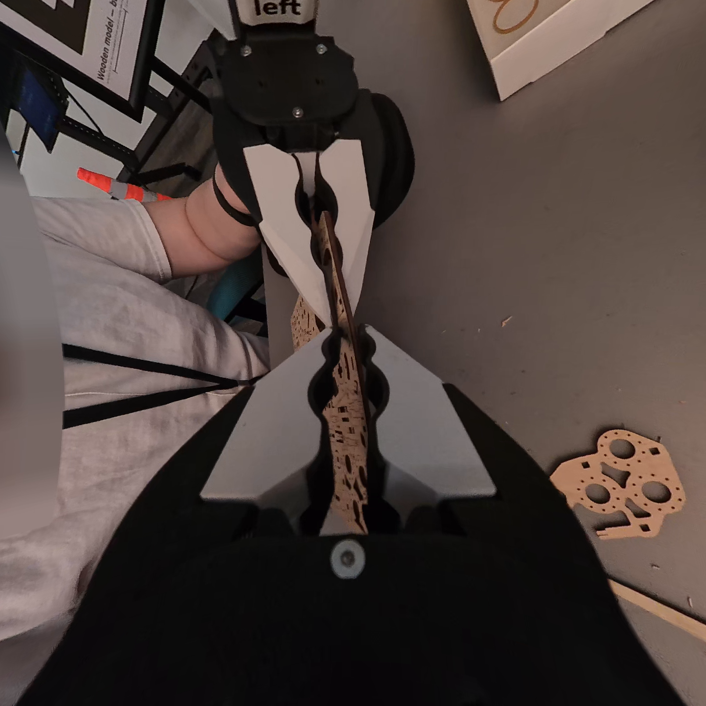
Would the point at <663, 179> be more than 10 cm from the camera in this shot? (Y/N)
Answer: Y
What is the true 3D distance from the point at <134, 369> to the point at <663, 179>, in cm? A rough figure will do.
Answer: A straight line from the point at <134, 369> to the point at <663, 179> would be 44 cm long.
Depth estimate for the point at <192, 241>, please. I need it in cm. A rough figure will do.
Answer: The depth of the point at <192, 241> is 40 cm.
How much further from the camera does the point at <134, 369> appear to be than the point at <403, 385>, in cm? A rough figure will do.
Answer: Relative to the camera, the point at <134, 369> is deeper than the point at <403, 385> by 22 cm.
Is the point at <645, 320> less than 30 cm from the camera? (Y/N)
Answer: Y
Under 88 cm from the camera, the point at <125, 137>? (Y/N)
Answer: N
